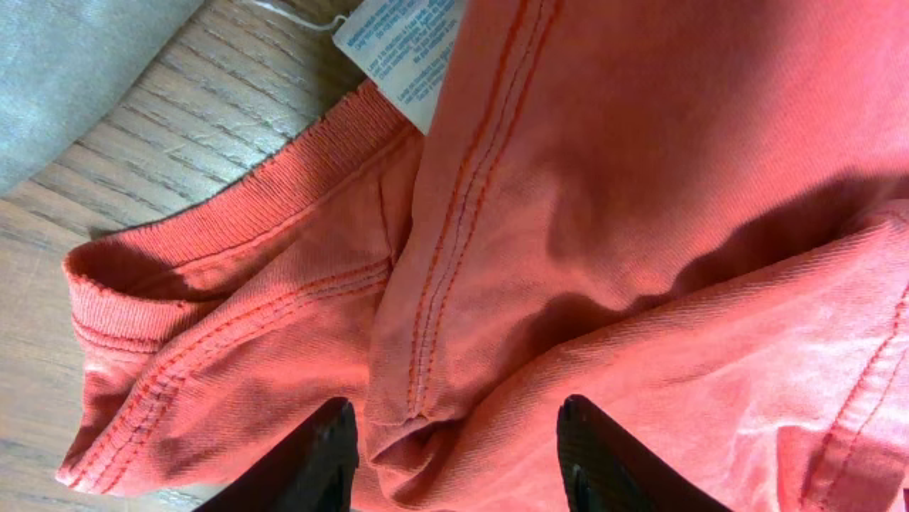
Prompt: Which way is the white printed label @ column 399, row 50 from the gripper, left or right?
Response: Left.

Prompt: In the image, to point at the ribbed collar @ column 215, row 229, up or down for the end effector?
Response: Up.

Prompt: Would you say the ribbed collar @ column 215, row 229 is left or right of the gripper?
Response: Left.

Prompt: Find the depth of the white printed label @ column 399, row 50. Give it in centimeters.
Response: Approx. 10.4 centimetres.

Prompt: Along the direction of approach, how far does the ribbed collar @ column 215, row 229 lie ahead of the tips, in centimeters?
Response: Approx. 3.7 centimetres.

